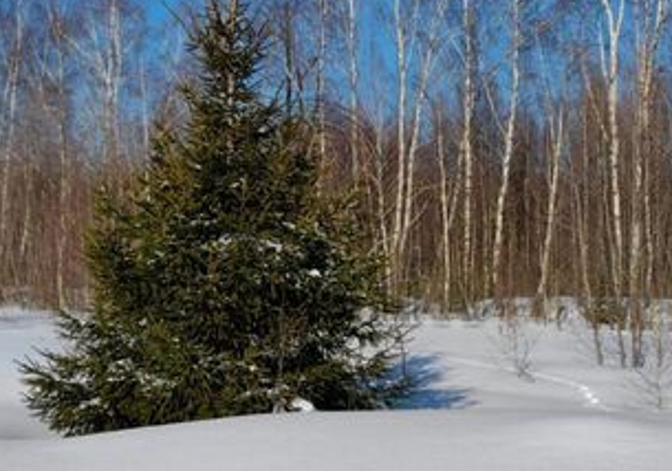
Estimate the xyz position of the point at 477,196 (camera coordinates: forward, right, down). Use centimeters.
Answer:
(2523, 391, -108)

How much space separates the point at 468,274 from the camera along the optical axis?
18.9 m

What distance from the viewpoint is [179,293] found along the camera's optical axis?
6.45m

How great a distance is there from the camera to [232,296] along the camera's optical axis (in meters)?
6.43

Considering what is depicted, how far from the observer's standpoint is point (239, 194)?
259 inches

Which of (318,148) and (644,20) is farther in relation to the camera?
(644,20)

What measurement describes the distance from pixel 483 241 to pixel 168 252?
17327mm

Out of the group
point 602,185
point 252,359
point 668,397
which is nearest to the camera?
point 252,359

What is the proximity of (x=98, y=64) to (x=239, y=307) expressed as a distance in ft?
64.6

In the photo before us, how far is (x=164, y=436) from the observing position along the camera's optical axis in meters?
5.23

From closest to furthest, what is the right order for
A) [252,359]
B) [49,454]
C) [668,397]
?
[49,454] < [252,359] < [668,397]

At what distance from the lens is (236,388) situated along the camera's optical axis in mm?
6465

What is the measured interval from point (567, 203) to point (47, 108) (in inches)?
616

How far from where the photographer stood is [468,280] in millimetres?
18880

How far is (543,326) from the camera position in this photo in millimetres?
15211

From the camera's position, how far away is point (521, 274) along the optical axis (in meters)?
17.6

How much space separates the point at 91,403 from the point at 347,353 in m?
1.93

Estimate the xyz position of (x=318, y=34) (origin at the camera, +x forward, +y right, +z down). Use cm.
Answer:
(2019, -40, -456)

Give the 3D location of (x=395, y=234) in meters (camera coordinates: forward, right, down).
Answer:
(18.35, 1.20, -0.03)

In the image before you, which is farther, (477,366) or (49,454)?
(477,366)

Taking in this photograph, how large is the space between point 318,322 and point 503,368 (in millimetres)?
4559

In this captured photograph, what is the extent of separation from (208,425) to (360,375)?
1.76 m

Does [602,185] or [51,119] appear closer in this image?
[602,185]
